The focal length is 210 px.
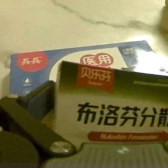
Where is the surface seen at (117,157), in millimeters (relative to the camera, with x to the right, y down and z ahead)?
(9, 23, 64)

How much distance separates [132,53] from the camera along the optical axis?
240 mm

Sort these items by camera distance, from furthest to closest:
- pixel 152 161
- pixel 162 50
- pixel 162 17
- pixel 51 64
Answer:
pixel 162 17 → pixel 162 50 → pixel 51 64 → pixel 152 161

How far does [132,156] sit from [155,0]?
1.332 feet

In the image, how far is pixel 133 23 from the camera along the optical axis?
1.086 feet

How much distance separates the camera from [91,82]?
0.381 feet

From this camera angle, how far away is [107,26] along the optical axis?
321 millimetres

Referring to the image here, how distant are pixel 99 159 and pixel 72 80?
0.06m

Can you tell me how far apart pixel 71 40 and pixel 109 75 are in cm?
18.9

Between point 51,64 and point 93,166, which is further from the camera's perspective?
point 51,64

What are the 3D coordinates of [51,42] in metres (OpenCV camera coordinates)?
(-0.046, -0.057, 0.291)

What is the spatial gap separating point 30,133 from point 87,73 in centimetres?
5.1

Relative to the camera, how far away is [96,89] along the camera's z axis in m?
0.12

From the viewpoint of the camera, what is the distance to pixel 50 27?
1.036ft

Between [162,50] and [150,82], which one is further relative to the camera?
[162,50]

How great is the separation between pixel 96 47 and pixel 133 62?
4.7 centimetres

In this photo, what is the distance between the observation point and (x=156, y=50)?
0.28m

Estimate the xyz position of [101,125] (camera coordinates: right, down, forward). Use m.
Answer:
(0.009, 0.024, 0.120)

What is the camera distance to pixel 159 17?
1.144 ft

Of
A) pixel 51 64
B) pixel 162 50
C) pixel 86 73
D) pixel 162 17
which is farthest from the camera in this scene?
pixel 162 17

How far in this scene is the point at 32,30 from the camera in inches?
12.17

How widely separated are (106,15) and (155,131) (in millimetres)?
262
